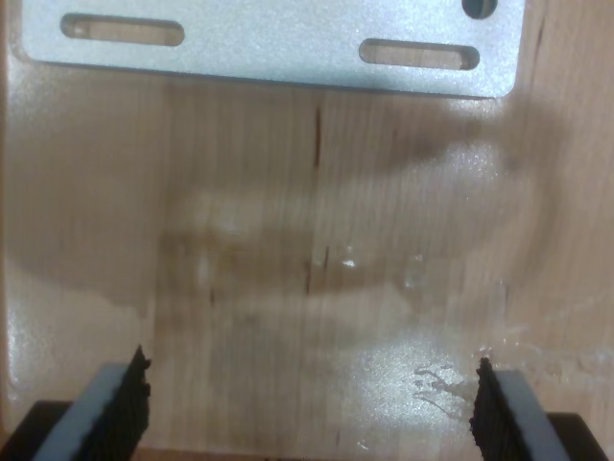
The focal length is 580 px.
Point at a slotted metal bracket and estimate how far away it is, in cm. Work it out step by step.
Pixel: (269, 43)
Edges: (23, 48), (518, 48)
Size in the image = 518 − 23 = 495 px
Actual size ≈ 12.8 cm
Depth = focal length × actual size ÷ size in the image = 580 × 12.8 ÷ 495 = 15.0 cm
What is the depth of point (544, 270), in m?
0.17
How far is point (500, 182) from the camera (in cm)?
16.8
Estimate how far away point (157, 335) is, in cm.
17.4
